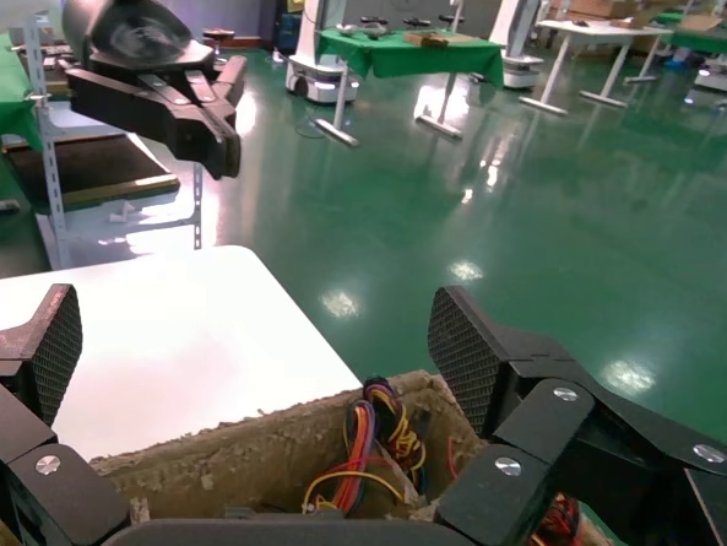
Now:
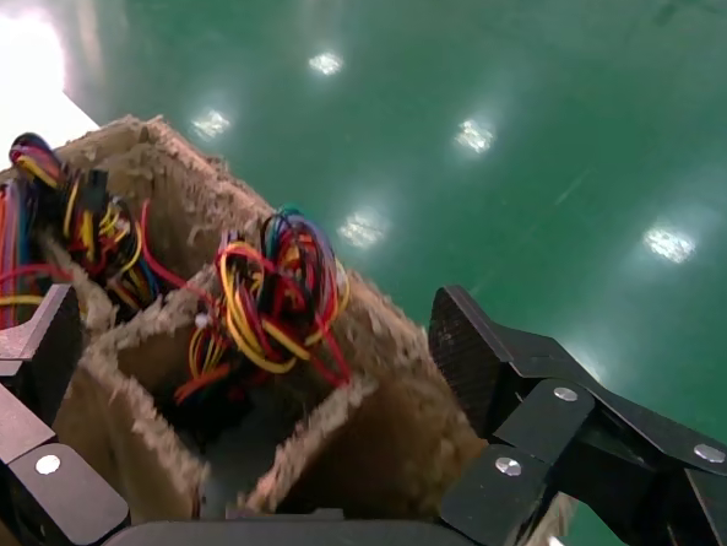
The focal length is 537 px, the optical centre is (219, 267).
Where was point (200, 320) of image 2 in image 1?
hidden
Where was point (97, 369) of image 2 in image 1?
hidden
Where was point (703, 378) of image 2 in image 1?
out of view
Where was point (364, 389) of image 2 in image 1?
out of view
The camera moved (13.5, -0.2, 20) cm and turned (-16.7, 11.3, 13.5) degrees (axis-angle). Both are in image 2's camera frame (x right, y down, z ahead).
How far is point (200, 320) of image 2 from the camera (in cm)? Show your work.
Match in image 1: hidden, so can't triangulate
Depth ≈ 26.5 cm
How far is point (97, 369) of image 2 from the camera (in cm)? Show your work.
Match in image 1: hidden, so can't triangulate
Depth ≈ 23.9 cm
